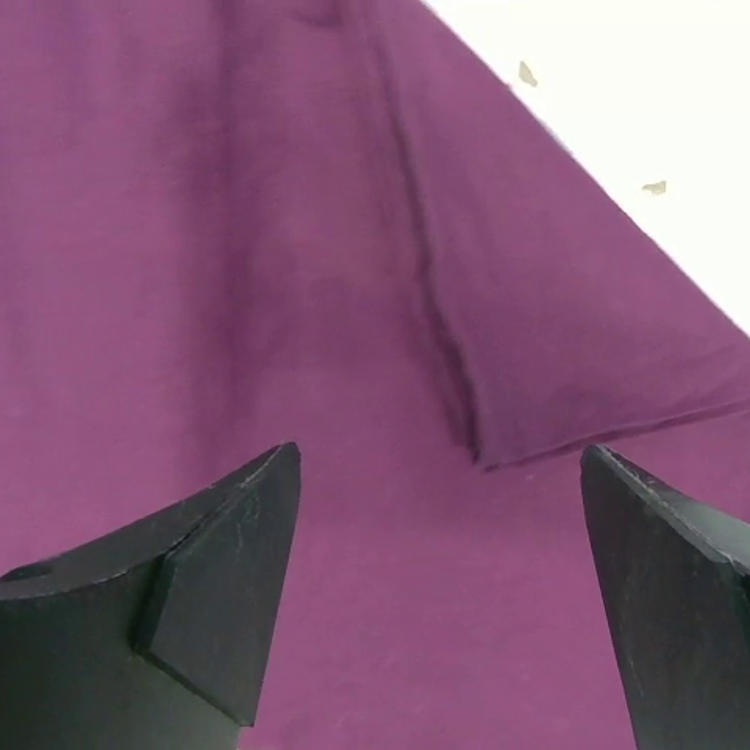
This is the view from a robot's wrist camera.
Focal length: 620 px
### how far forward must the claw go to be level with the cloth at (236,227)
7.8 cm

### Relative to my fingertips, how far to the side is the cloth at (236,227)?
6.4 cm to the left

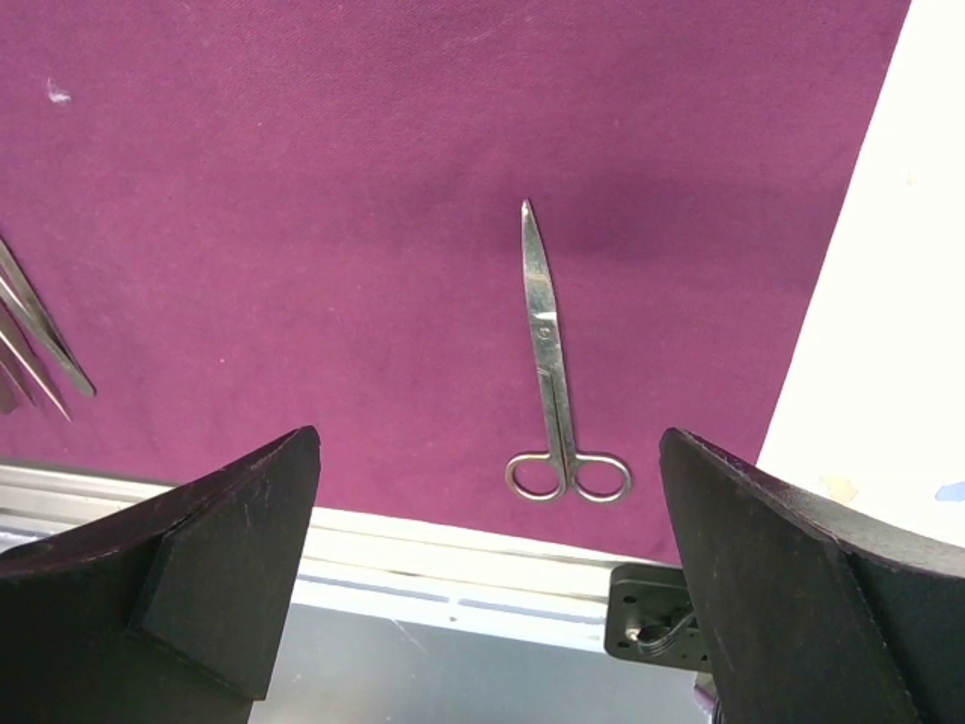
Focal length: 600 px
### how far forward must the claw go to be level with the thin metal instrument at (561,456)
4.9 cm

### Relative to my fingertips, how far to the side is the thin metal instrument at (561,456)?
2.9 cm to the right

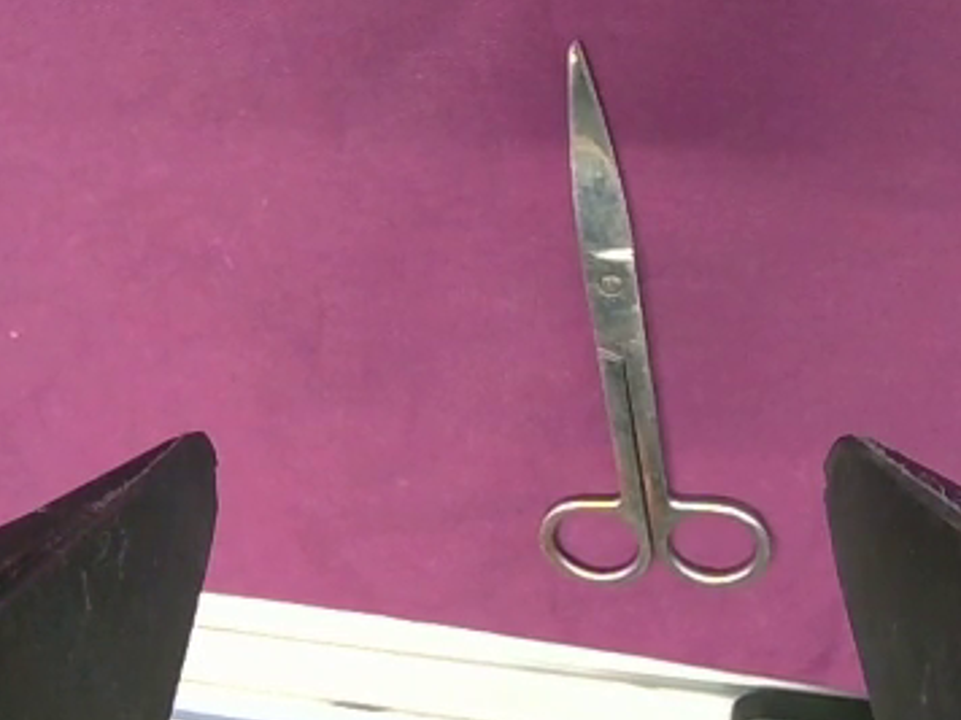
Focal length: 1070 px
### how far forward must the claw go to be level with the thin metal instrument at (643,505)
4.3 cm

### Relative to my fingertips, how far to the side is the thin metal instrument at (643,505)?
2.7 cm to the right

